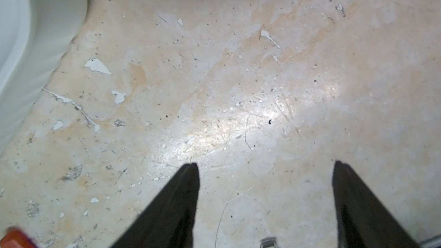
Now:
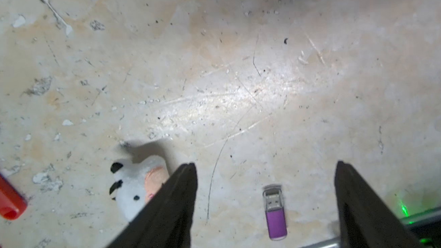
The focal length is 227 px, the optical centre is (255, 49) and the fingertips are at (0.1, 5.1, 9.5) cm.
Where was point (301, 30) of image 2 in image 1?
[281, 112]
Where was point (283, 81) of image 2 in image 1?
[270, 152]
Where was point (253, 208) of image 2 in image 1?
out of view
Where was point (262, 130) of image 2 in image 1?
[256, 192]
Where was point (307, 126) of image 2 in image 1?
[293, 186]
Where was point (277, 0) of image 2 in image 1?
[260, 92]
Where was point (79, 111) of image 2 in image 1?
[104, 190]
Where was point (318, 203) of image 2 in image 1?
out of view
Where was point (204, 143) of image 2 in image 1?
[208, 207]
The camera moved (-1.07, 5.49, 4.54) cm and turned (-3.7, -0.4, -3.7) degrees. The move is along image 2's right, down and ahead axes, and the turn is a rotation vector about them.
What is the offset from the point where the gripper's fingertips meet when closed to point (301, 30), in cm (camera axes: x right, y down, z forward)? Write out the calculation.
In image 1: (281, 112)
Lens distortion: small, but non-square pixels can throw off triangulation
Depth ~ 16.6 cm
Right of the camera = (x - centre x) * depth / focal length = (301 - 255) * 16.6 / 227 = 3.4 cm
Down from the camera = (y - centre y) * depth / focal length = (30 - 49) * 16.6 / 227 = -1.4 cm
Offset = (right, down, depth) - fingertips = (3.4, -1.4, 16.6) - (0.1, 5.1, 9.5) = (3.3, -6.5, 7.1) cm
If I closed now, would that point be between the fingertips? no
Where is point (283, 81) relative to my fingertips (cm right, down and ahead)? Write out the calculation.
In image 1: (270, 152)
Lens distortion: small, but non-square pixels can throw off triangulation
Depth ~ 17.6 cm
Right of the camera ~ 2.2 cm
Down from the camera ~ 2.3 cm
Offset = (right, down, depth) - fingertips = (2.2, 2.3, 17.6) - (0.1, 5.1, 9.5) = (2.1, -2.8, 8.1) cm
If I closed now, would that point be between the fingertips? no
